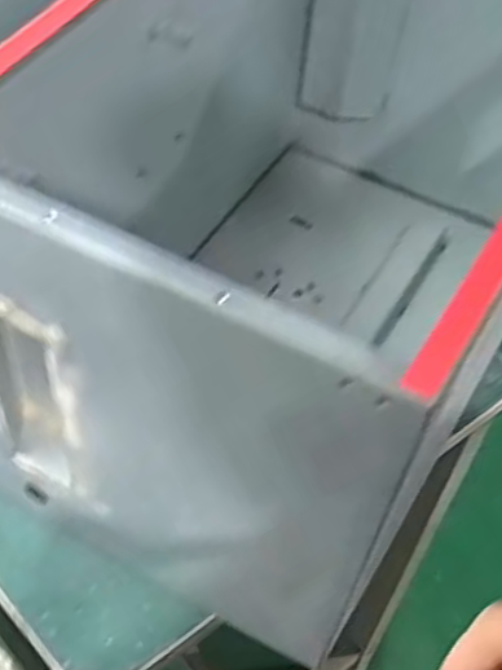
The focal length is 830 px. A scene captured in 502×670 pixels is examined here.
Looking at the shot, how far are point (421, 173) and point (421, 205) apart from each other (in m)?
0.030

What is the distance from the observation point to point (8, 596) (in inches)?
23.52

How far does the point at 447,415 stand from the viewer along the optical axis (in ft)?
2.415

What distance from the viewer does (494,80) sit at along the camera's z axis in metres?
0.828

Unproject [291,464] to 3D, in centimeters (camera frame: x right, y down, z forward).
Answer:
(2.1, 6.9, 43.5)

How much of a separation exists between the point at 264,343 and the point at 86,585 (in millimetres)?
324

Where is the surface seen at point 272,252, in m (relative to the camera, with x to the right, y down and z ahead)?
(0.020, -0.074, 0.875)

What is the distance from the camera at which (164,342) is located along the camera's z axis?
0.415 meters

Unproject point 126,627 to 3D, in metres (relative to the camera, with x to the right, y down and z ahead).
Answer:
(-0.093, 0.218, 0.588)

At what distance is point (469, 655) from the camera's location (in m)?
0.260

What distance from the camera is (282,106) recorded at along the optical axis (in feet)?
2.965

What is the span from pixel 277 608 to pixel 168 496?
0.359ft

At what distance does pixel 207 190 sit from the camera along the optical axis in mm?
846

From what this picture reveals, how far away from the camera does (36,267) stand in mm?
423

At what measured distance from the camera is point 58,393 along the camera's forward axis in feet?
1.638
